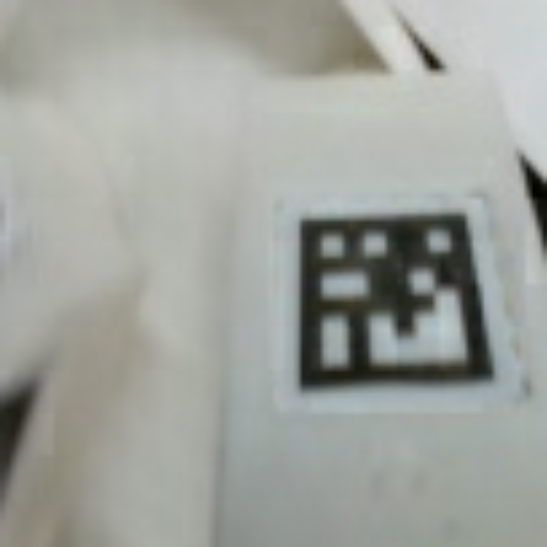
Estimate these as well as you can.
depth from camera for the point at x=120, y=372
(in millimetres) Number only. 155
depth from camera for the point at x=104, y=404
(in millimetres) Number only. 154
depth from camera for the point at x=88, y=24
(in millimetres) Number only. 145
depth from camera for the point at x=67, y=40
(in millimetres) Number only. 145
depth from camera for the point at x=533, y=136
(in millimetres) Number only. 125
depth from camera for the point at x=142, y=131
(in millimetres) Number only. 149
